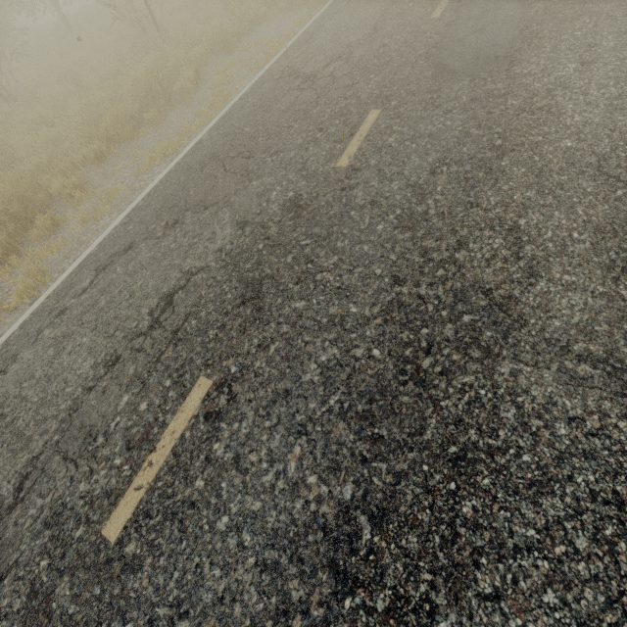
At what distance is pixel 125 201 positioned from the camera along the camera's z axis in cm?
611

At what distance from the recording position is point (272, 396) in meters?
2.97

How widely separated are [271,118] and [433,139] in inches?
127

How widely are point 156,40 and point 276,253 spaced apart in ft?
38.6

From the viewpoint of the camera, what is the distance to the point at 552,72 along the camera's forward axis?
4.70 meters

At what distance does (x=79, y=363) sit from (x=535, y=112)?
268 inches

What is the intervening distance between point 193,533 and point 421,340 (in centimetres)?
252

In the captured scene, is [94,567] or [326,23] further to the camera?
[326,23]

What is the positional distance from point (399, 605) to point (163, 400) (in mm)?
2618

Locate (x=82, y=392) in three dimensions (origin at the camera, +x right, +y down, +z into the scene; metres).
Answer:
(-2.61, 0.89, 3.55)

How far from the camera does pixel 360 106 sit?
539cm

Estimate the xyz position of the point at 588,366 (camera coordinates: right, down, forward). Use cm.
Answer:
(224, 43, 255)

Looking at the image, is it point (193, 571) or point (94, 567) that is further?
point (94, 567)

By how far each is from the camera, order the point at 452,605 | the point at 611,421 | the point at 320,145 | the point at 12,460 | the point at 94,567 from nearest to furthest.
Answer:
the point at 452,605, the point at 611,421, the point at 94,567, the point at 12,460, the point at 320,145

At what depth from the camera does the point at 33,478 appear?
3117 mm

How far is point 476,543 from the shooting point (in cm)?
212

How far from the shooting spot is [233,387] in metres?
3.11

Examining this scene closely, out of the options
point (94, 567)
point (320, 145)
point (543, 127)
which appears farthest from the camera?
point (320, 145)

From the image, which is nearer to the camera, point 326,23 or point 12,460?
point 12,460

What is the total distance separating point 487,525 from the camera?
2.16 metres

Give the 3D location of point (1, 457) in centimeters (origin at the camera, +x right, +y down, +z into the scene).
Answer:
(-335, 154, 337)

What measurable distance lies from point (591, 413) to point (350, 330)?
1992mm

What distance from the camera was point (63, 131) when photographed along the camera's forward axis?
344 inches
